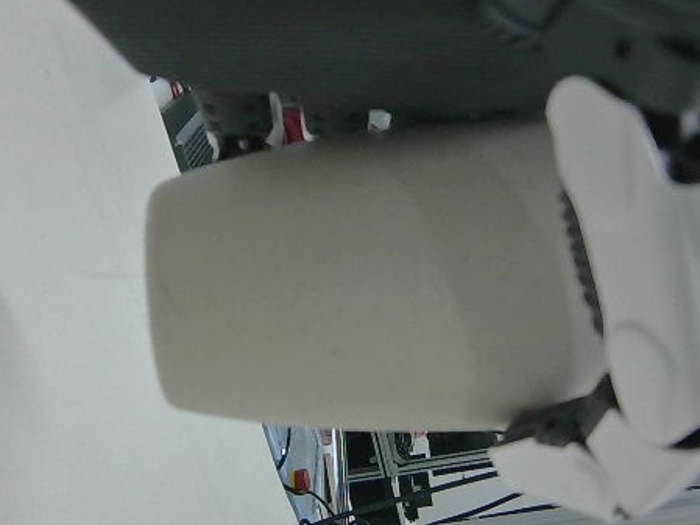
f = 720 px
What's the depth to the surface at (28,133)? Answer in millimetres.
~337 millimetres
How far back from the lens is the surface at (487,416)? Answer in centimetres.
~11.6 centimetres
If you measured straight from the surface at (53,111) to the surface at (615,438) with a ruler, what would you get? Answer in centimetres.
~34.3 centimetres
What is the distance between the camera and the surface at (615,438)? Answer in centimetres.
~9.5 centimetres
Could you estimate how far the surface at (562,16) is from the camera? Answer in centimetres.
~7.5 centimetres
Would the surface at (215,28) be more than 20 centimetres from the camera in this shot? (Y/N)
N
